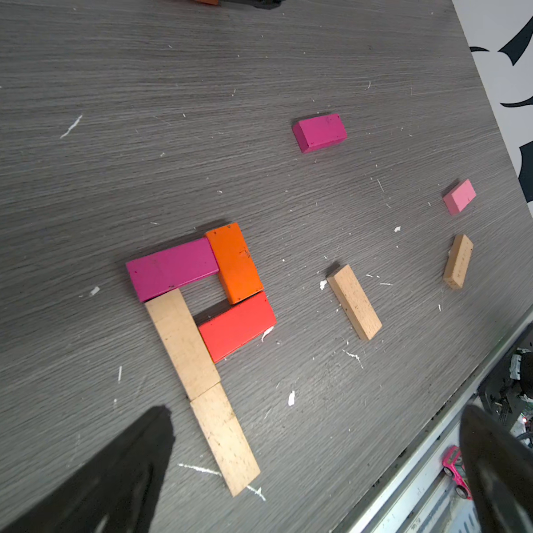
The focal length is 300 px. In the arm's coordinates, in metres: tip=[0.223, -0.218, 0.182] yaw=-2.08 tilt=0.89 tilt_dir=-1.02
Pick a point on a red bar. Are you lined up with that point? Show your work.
Red bar: pixel (236, 326)
Where the gripper would land if it went straight down: (204, 380)
Gap right in the picture ≈ 0.022 m
Gap up in the picture ≈ 0.037 m
Picture right, in the arm's axes = (cos(yaw), sin(yaw)) = (cos(-2.08), sin(-2.08)) = (-0.487, -0.873)
Picture up, in the arm's axes = (-sin(yaw), cos(yaw)) = (0.873, -0.487)
Move = gap right × picture right + gap up × picture up = 0.022 × (-0.487, -0.873) + 0.037 × (0.873, -0.487) = (0.022, -0.037) m
New position = tip + move = (0.223, -0.218) + (0.022, -0.037) = (0.245, -0.255) m
Length of the move = √(0.022² + (-0.037)²) = 0.043 m
Lined up (within 0.02 m)? 0.043 ≥ 0.02, so no
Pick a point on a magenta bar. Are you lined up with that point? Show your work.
Magenta bar: pixel (173, 268)
Where the gripper would land if it went straight down: (204, 380)
Gap right in the picture ≈ -0.030 m
Gap up in the picture ≈ 0.076 m
Picture right, in the arm's axes = (cos(yaw), sin(yaw)) = (cos(-2.08), sin(-2.08)) = (-0.487, -0.873)
Picture up, in the arm's axes = (-sin(yaw), cos(yaw)) = (0.873, -0.487)
Move = gap right × picture right + gap up × picture up = -0.030 × (-0.487, -0.873) + 0.076 × (0.873, -0.487) = (0.081, -0.011) m
New position = tip + move = (0.223, -0.218) + (0.081, -0.011) = (0.304, -0.229) m
Length of the move = √(0.081² + (-0.011)²) = 0.082 m
Lined up (within 0.02 m)? 0.082 ≥ 0.02, so no
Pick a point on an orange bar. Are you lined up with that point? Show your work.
Orange bar: pixel (234, 262)
Where the gripper would land if it went straight down: (204, 380)
Gap right in the picture ≈ 0.017 m
Gap up in the picture ≈ 0.086 m
Picture right, in the arm's axes = (cos(yaw), sin(yaw)) = (cos(-2.08), sin(-2.08)) = (-0.487, -0.873)
Picture up, in the arm's axes = (-sin(yaw), cos(yaw)) = (0.873, -0.487)
Move = gap right × picture right + gap up × picture up = 0.017 × (-0.487, -0.873) + 0.086 × (0.873, -0.487) = (0.067, -0.057) m
New position = tip + move = (0.223, -0.218) + (0.067, -0.057) = (0.290, -0.275) m
Length of the move = √(0.067² + (-0.057)²) = 0.088 m
Lined up (within 0.02 m)? 0.088 ≥ 0.02, so no
